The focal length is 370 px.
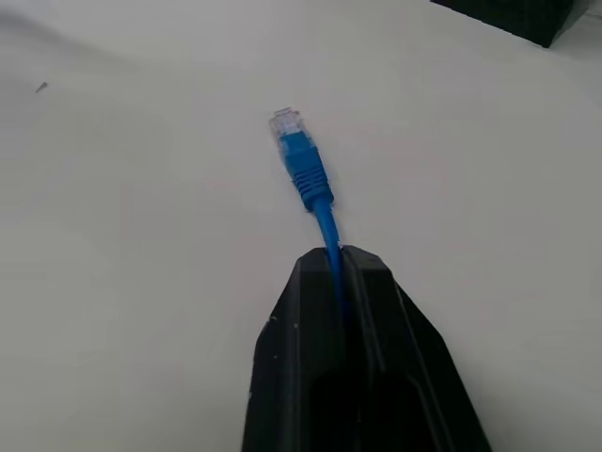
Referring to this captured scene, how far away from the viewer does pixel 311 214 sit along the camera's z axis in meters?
0.119

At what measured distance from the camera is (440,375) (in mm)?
60

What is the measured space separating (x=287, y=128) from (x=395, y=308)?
8.6cm

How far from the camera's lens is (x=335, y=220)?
11.7 centimetres

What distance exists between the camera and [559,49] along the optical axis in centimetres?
18.7

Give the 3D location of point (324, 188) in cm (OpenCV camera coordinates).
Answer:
(0.9, -1.1, 11.7)

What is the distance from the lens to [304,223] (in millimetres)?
117

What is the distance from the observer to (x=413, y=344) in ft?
0.207

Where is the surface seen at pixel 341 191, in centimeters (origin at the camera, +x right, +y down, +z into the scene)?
(1.5, -1.1, 12.4)

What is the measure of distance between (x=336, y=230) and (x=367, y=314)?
0.048 m

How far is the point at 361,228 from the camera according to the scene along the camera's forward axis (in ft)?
0.383

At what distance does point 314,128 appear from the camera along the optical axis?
0.140 metres

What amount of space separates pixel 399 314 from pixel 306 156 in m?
0.069

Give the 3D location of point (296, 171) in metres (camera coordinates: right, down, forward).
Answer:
(0.000, -0.017, 0.120)

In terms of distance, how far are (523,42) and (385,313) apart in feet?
0.636

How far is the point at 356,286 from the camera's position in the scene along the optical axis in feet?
0.240

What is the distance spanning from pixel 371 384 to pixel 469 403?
0.050ft
